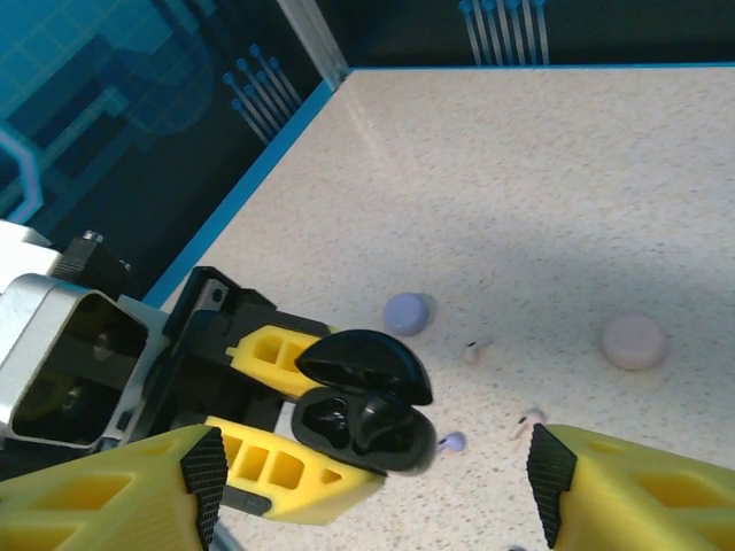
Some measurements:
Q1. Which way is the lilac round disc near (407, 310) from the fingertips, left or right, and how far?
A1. 3.8 cm to the right.

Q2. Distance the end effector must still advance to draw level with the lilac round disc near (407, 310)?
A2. Approx. 35.2 cm.

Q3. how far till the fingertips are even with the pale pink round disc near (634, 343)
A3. Approx. 24.1 cm.

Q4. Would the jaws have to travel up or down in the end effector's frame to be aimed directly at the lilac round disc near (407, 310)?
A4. Down.

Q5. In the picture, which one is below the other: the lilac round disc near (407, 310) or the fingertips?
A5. The fingertips.

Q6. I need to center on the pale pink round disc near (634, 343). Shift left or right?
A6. Right.

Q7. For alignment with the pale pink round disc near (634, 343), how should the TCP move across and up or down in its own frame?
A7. 21.7 cm to the right, 13.8 cm down.

